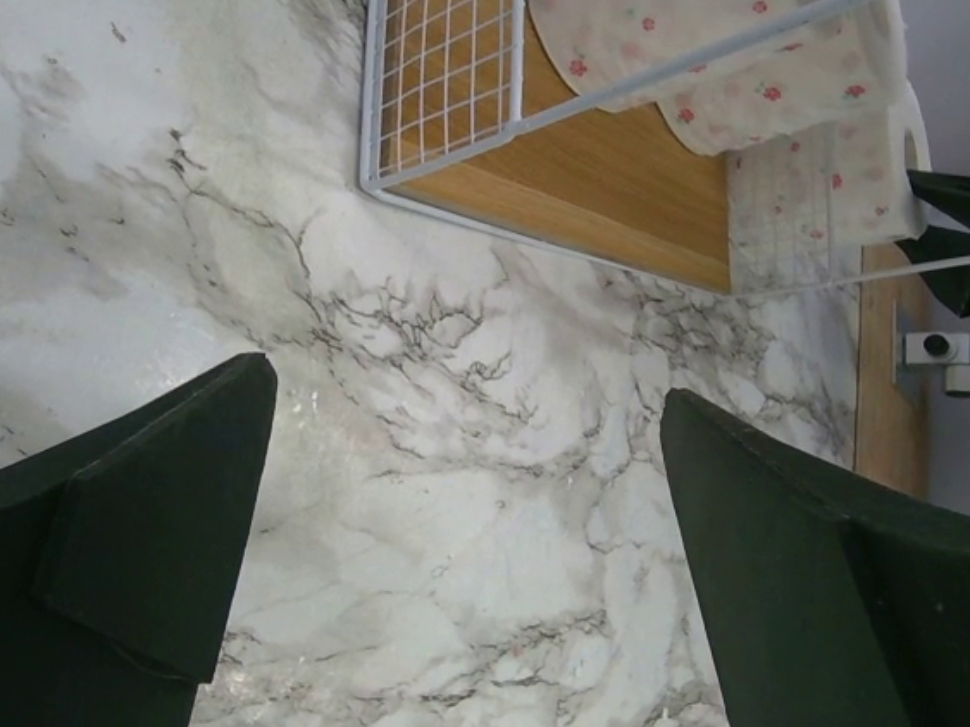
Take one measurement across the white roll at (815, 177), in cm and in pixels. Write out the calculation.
True span ≈ 13.5 cm
Endpoints: (730, 192), (928, 158)
Span in the image = √((928 - 730)² + (192 - 158)²) = 201 px
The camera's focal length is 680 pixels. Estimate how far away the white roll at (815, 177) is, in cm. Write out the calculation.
Distance = focal length × true span / span in the image = 680 × 13.5 / 201 = 45.7 cm
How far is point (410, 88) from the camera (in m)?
0.272
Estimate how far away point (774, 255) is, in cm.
48.7
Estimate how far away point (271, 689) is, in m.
0.226
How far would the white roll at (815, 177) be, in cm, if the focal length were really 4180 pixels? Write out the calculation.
Distance = focal length × true span / span in the image = 4180 × 13.5 / 201 = 280.7 cm
